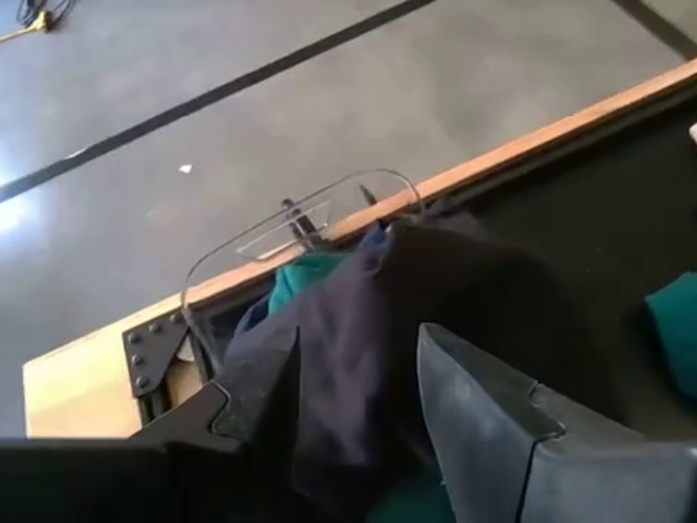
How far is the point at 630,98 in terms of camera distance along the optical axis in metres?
0.427

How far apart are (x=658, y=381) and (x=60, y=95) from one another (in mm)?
2287

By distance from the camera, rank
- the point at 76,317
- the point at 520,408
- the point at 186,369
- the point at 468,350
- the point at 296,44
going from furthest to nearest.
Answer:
the point at 296,44 → the point at 76,317 → the point at 186,369 → the point at 468,350 → the point at 520,408

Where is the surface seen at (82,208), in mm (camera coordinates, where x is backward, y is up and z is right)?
(-1623, 190, -954)

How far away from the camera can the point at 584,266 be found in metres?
0.378

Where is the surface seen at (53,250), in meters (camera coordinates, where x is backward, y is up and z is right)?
(-1.561, 0.038, -1.023)

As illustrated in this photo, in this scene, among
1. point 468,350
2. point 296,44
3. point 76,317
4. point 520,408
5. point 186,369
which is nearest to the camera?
point 520,408

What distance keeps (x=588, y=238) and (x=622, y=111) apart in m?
0.127

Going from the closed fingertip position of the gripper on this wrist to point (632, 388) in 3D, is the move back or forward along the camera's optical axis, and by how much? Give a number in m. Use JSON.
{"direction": "forward", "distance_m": 0.224}

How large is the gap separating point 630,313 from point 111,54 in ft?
7.379

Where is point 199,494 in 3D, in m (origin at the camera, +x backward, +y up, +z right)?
(-0.039, -0.020, -0.013)

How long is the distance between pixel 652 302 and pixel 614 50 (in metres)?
1.504

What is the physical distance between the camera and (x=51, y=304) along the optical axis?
1461 millimetres

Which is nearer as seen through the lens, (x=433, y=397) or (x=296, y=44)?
(x=433, y=397)

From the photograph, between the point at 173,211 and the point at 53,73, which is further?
the point at 53,73

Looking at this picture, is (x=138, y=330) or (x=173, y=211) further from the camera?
(x=173, y=211)

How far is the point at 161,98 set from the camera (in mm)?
1795

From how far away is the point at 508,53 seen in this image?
159.5cm

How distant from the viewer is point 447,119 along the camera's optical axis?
1516mm

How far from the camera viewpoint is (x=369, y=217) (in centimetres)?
42.0

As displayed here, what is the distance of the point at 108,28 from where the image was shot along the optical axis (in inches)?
81.64

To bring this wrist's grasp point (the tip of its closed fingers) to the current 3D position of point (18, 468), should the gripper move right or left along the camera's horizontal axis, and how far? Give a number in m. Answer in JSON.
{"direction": "left", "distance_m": 0.028}

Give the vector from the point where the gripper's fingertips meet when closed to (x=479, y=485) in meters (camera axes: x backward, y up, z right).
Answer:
(0.035, -0.016, 0.017)

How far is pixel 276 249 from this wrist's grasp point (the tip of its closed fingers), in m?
0.336

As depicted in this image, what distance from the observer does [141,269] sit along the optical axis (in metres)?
1.462

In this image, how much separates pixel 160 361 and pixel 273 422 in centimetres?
35.8

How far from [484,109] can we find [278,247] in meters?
1.259
